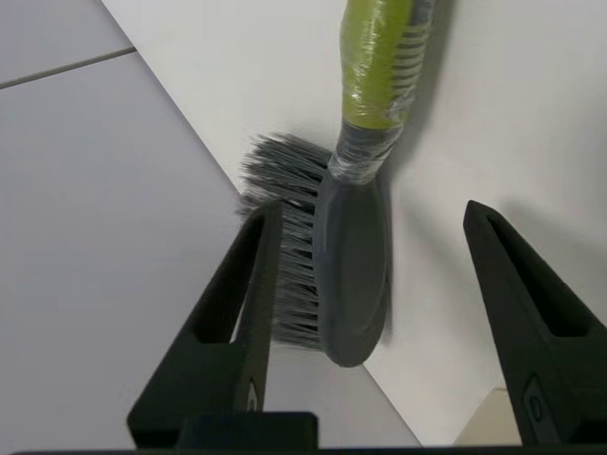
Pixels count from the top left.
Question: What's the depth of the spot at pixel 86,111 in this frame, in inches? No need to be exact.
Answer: approximately 12 inches

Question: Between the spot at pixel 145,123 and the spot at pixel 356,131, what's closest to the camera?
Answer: the spot at pixel 356,131

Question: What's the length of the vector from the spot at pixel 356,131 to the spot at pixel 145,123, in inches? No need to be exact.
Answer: approximately 8 inches

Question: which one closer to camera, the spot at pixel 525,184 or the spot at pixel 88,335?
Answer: the spot at pixel 525,184

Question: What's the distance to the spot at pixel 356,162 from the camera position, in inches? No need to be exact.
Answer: approximately 6 inches

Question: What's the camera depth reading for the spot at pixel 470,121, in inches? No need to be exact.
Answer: approximately 6 inches

